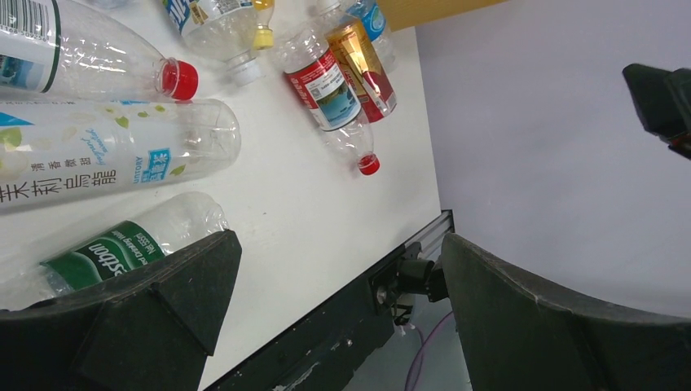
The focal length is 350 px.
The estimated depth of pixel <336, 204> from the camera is 0.523 m.
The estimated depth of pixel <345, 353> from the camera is 0.521 m.
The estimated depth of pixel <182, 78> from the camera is 0.292 m.
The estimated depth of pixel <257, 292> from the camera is 0.398 m.
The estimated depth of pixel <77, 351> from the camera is 0.063 m.
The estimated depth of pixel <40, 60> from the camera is 0.207 m.
